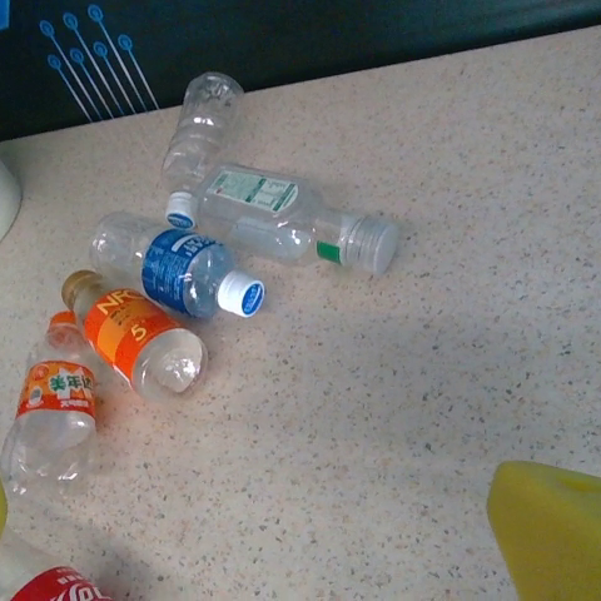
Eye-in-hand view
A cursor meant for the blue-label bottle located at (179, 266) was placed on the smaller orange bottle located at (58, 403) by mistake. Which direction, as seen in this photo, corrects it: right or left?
right
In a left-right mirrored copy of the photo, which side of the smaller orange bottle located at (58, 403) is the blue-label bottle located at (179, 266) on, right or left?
left
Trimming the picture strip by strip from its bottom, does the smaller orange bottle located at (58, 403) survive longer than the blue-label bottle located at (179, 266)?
no
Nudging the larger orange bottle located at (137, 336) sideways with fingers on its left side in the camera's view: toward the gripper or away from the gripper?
toward the gripper
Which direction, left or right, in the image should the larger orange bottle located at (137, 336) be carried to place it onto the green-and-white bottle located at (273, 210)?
right
